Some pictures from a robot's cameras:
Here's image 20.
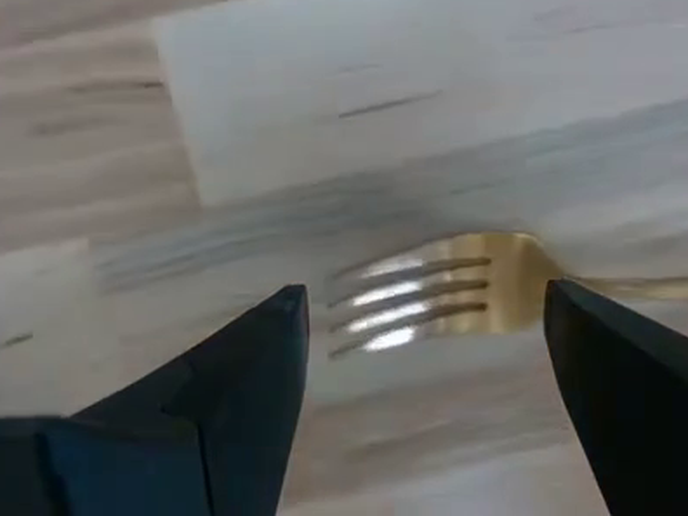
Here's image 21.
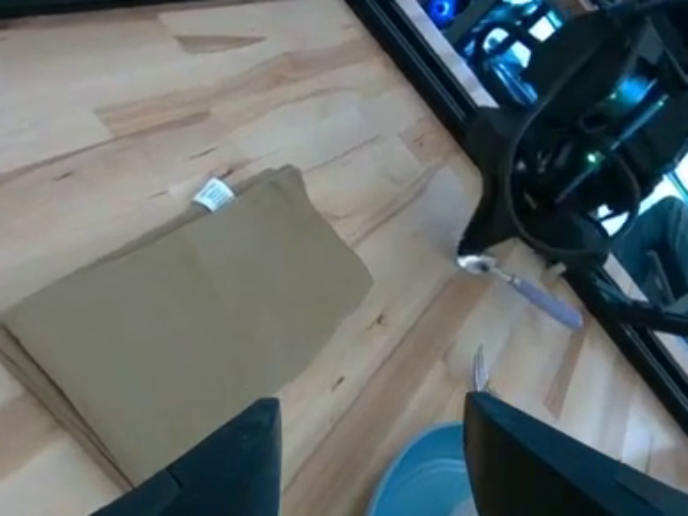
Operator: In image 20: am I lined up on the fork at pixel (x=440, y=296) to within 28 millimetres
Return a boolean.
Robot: True
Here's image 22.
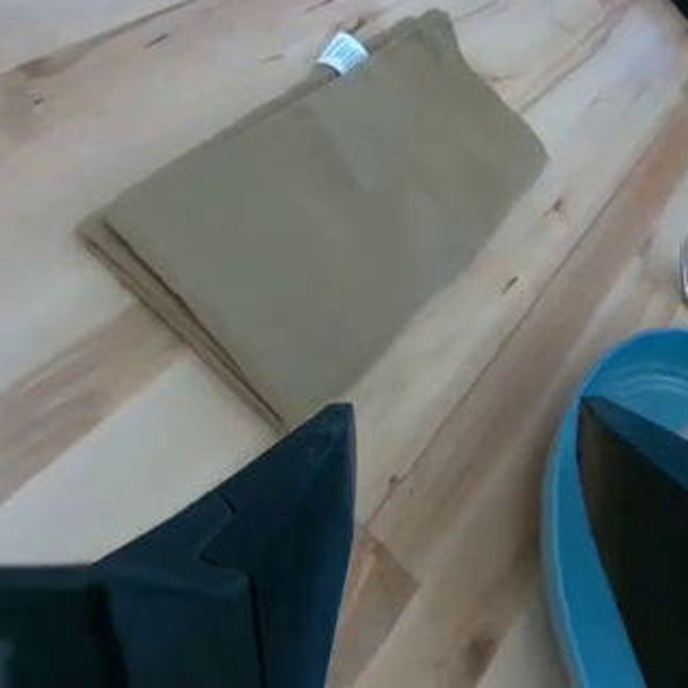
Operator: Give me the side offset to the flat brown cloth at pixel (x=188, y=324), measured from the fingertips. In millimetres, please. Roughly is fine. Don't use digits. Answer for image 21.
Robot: Left by eighty-two millimetres.
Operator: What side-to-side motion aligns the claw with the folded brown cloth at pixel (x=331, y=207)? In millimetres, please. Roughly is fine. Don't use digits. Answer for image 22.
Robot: Left by forty-one millimetres.
